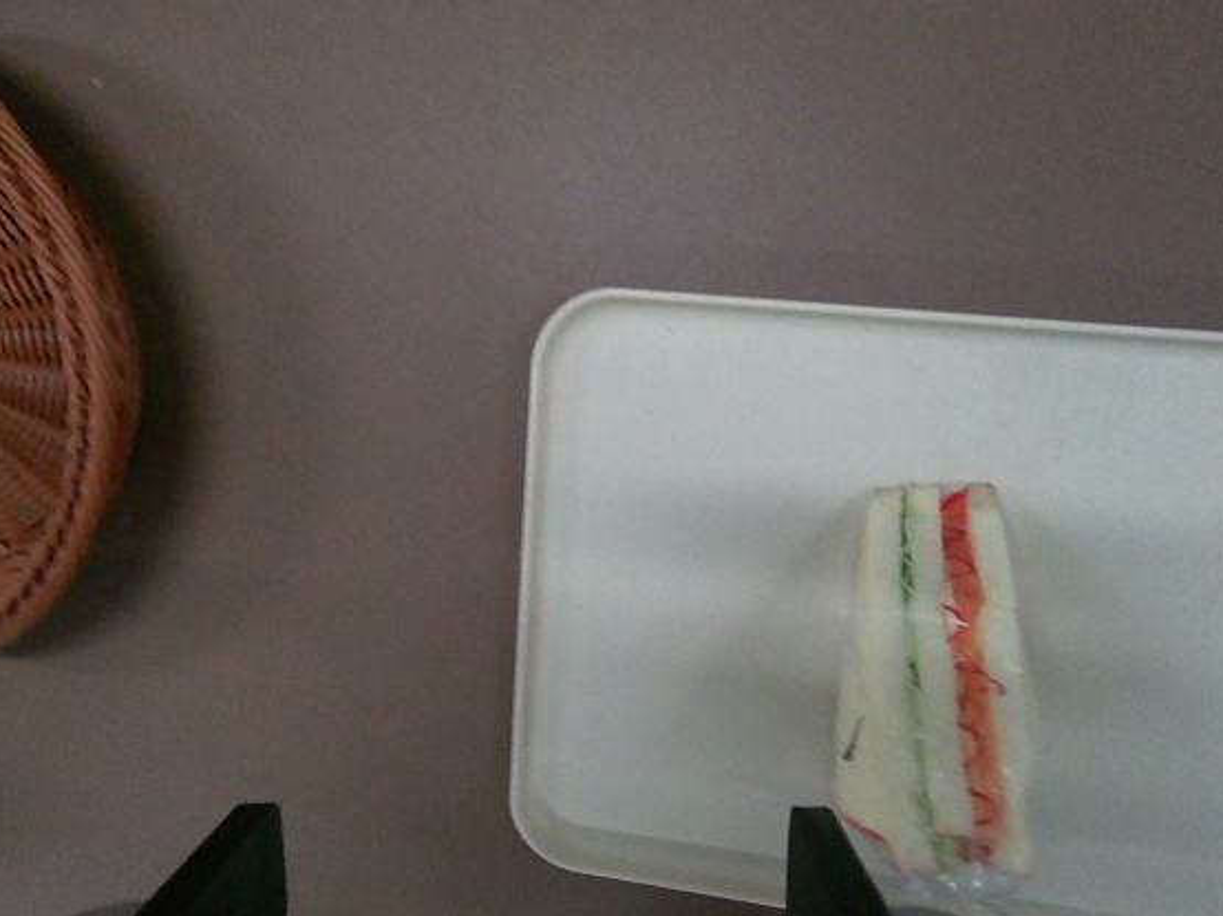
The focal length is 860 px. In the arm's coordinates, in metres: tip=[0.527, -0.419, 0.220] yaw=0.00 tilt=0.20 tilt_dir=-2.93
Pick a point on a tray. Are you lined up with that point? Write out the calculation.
Tray: at (711, 442)
Where the gripper would land: (672, 559)
Error right in the picture ≈ 0.016 m
Error up in the picture ≈ 0.051 m
Picture right, in the arm's axes = (cos(yaw), sin(yaw)) = (cos(0.00), sin(0.00)) = (1.000, 0.000)
Picture up, in the arm's axes = (-sin(yaw), cos(yaw)) = (0.000, 1.000)
Move = error right × picture right + error up × picture up = 0.016 × (1.000, 0.000) + 0.051 × (0.000, 1.000) = (0.016, 0.051) m
Goal = tip + move = (0.527, -0.419) + (0.016, 0.051) = (0.543, -0.368) m
Length of the move = √(0.016² + 0.051²) = 0.053 m
Lined up (within 0.02 m)? 0.053 ≥ 0.02, so no
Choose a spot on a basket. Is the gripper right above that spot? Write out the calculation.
Basket: at (14, 332)
Where the gripper would land: (672, 559)
Error right in the picture ≈ -0.300 m
Error up in the picture ≈ 0.101 m
Picture right, in the arm's axes = (cos(yaw), sin(yaw)) = (cos(0.00), sin(0.00)) = (1.000, 0.000)
Picture up, in the arm's axes = (-sin(yaw), cos(yaw)) = (0.000, 1.000)
Move = error right × picture right + error up × picture up = -0.300 × (1.000, 0.000) + 0.101 × (0.000, 1.000) = (-0.300, 0.101) m
Goal = tip + move = (0.527, -0.419) + (-0.300, 0.101) = (0.227, -0.318) m
Length of the move = √((-0.300)² + 0.101²) = 0.317 m
Lined up (within 0.02 m)? 0.317 ≥ 0.02, so no
